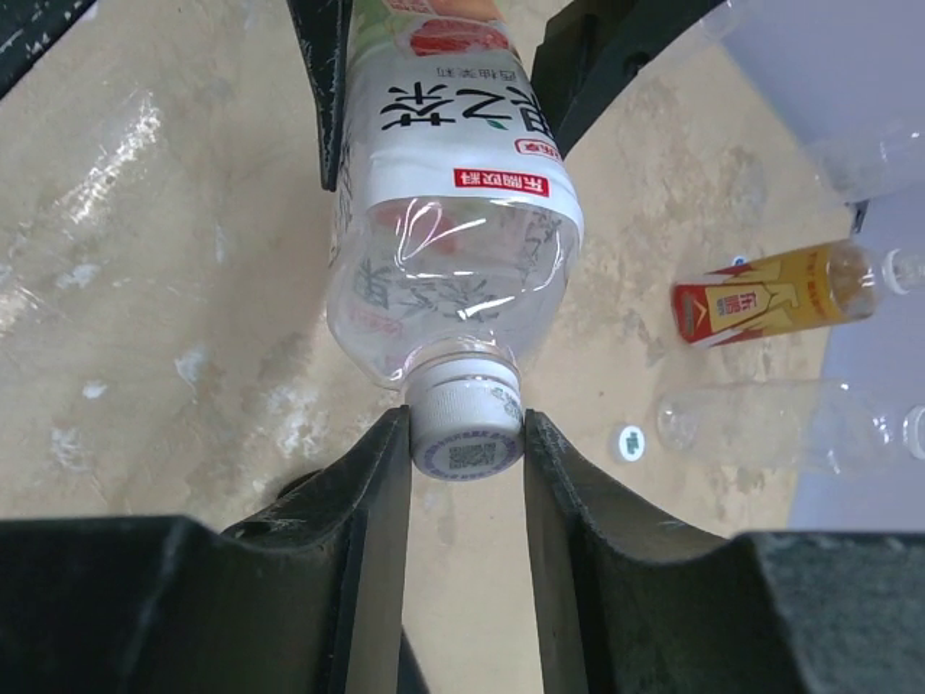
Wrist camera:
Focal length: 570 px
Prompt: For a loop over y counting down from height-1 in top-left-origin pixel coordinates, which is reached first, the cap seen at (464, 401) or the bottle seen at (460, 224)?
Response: The cap

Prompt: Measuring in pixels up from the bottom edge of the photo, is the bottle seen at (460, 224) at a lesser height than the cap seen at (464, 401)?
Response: No

